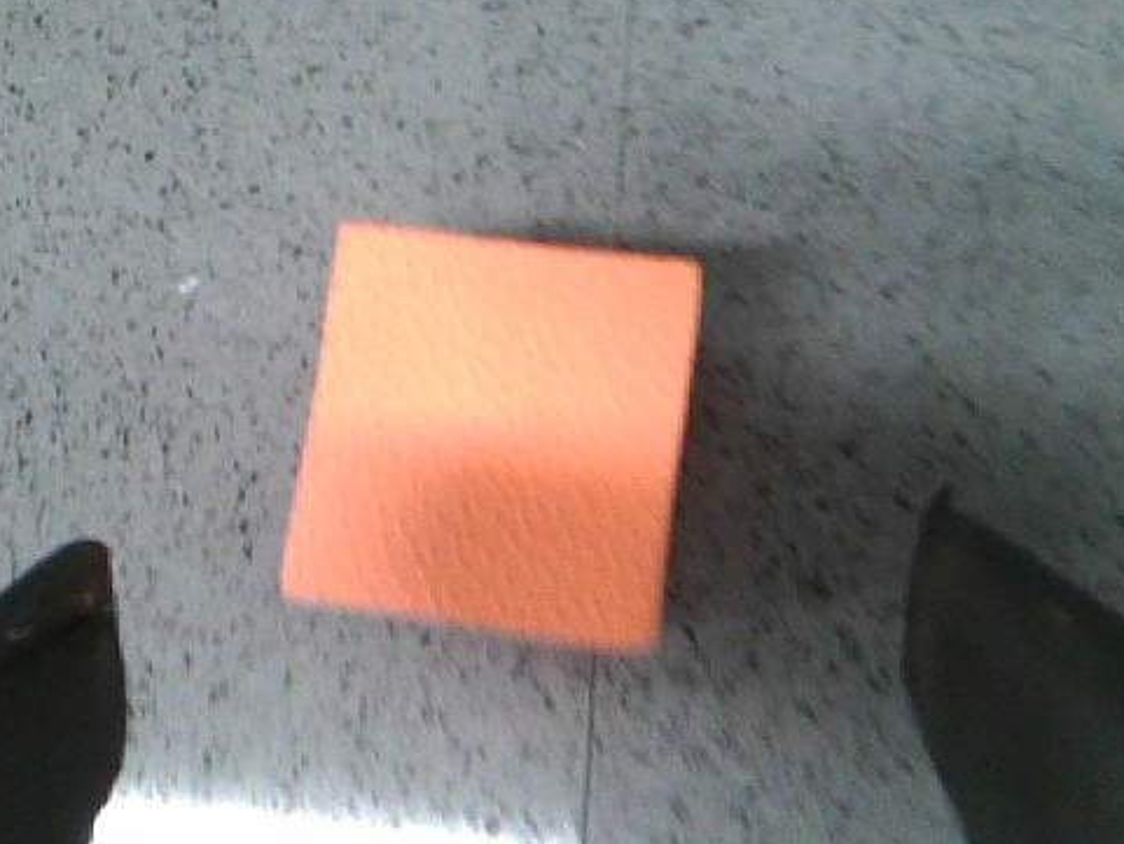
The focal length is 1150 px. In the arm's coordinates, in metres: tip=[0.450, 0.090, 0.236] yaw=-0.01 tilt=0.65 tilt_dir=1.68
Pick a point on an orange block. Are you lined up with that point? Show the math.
Orange block: at (491, 452)
Going straight down, the gripper lands at: (558, 619)
Error right in the picture ≈ -0.009 m
Error up in the picture ≈ 0.026 m
Picture right, in the arm's axes = (cos(yaw), sin(yaw)) = (cos(-0.01), sin(-0.01)) = (1.000, -0.010)
Picture up, in the arm's axes = (-sin(yaw), cos(yaw)) = (0.010, 1.000)
Move = error right * picture right + error up * picture up = -0.009 * (1.000, -0.010) + 0.026 * (0.010, 1.000) = (-0.009, 0.026) m
Goal = tip + move = (0.450, 0.090) + (-0.009, 0.026) = (0.441, 0.116) m
Length of the move = sqrt((-0.009)^2 + 0.026^2) = 0.028 m
Lined up (within 0.02 m)? 0.028 >= 0.02, so no
